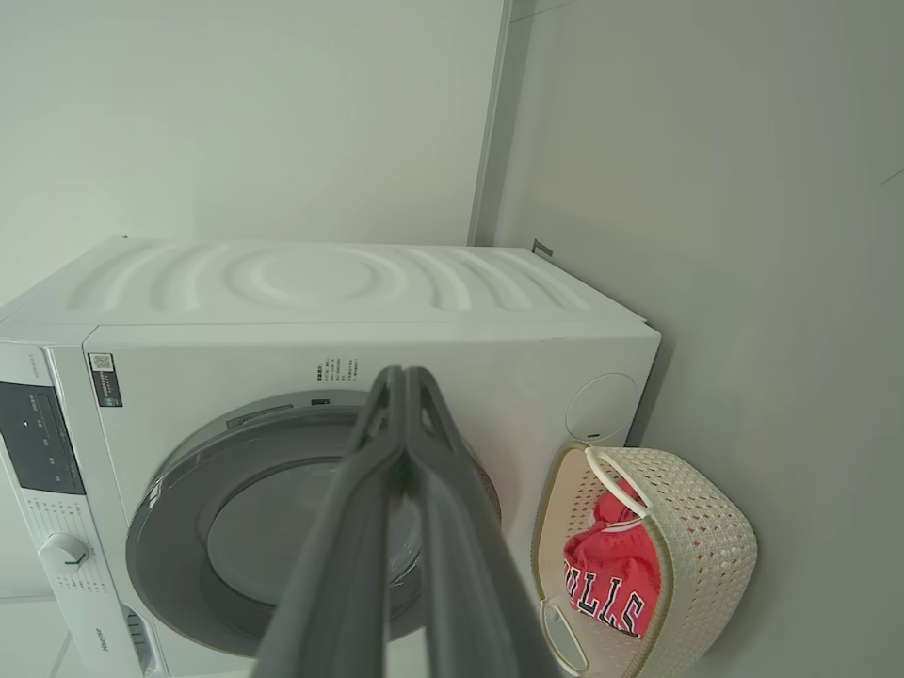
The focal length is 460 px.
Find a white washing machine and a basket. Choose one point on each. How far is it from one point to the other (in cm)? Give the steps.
White washing machine: at (177, 368), depth ≈ 50.8 cm
Basket: at (704, 542), depth ≈ 43.5 cm
Difference across the image ≈ 56.4 cm
Depth difference = 50.8 - 43.5 = 7.3 cm
Total distance = √(difference across the image² + depth difference²) = √(56.4² + 7.3²) = 56.9 cm
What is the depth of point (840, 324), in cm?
38.6
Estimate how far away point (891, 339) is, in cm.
34.7
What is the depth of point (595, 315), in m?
0.609
